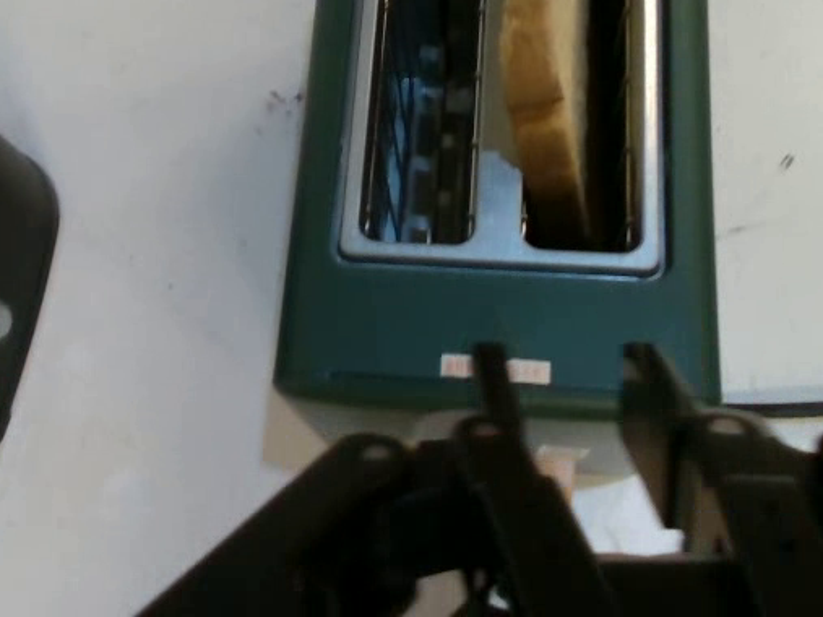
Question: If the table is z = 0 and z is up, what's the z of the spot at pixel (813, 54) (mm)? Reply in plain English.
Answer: It's 0 mm up.

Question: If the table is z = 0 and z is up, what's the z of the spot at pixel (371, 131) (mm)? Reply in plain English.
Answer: It's 153 mm up.

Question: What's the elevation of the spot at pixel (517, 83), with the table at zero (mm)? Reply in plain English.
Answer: Its height is 195 mm.

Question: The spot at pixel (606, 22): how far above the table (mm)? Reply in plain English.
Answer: It's 116 mm up.

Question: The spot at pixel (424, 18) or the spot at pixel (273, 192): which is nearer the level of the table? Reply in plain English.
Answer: The spot at pixel (273, 192) is lower.

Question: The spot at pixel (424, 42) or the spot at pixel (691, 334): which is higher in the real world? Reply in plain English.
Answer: It's the spot at pixel (691, 334).

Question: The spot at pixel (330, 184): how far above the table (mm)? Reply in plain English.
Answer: Its height is 157 mm.

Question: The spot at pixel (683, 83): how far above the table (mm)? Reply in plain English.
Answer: Its height is 156 mm.

